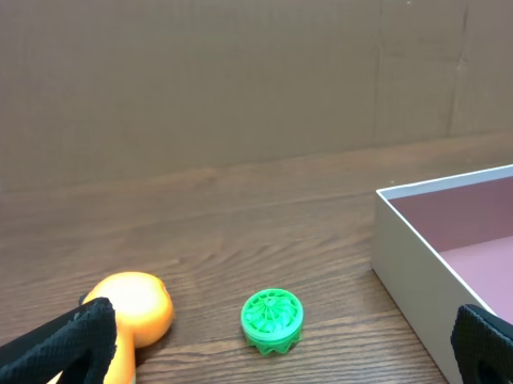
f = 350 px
the green round cap lateral offset from jaws	left by 12 mm
gripper lateral delta to the orange toy	left by 120 mm
the green round cap offset from fingertips along pointing direction	137 mm
gripper advance to level with the orange toy	139 mm
Euclidean distance to the box seen at [500, 239] from fingertips	363 mm
